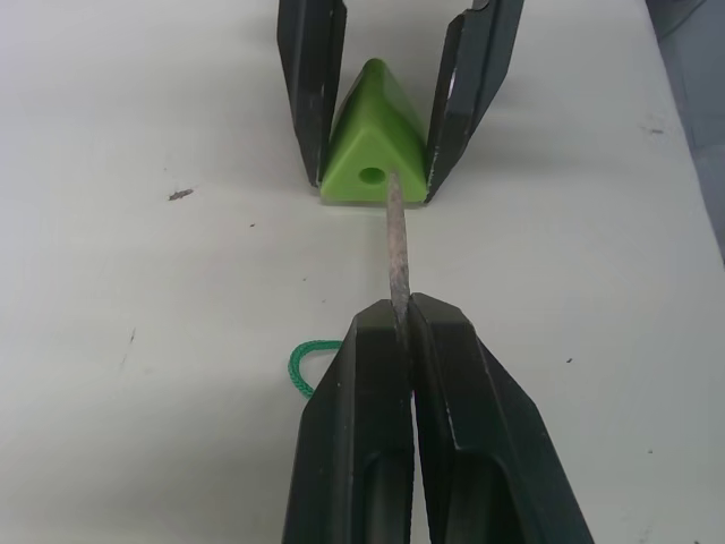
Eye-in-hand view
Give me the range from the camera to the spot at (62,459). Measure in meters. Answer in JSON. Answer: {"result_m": 0.102}
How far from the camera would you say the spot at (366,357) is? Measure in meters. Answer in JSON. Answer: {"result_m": 0.070}
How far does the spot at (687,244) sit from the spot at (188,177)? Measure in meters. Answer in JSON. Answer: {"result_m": 0.150}
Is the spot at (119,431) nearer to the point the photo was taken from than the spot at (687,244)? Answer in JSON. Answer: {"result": true}
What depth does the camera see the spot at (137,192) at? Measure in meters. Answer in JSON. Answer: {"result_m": 0.134}
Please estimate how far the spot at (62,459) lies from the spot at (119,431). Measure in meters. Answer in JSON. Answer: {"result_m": 0.014}
